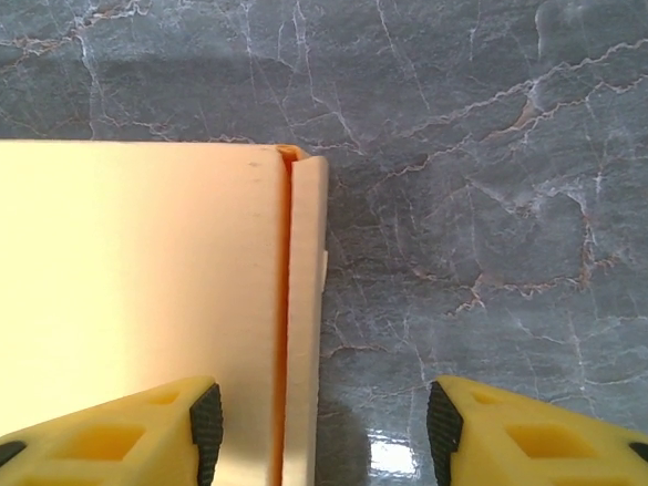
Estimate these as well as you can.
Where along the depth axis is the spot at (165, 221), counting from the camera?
Approx. 4.0 in

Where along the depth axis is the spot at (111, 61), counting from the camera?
Approx. 5.3 in

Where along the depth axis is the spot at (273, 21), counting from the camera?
Approx. 5.0 in

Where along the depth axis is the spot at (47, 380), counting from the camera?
Approx. 4.3 in

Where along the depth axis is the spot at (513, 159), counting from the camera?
Approx. 4.9 in

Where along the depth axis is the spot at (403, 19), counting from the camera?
Approx. 4.8 in

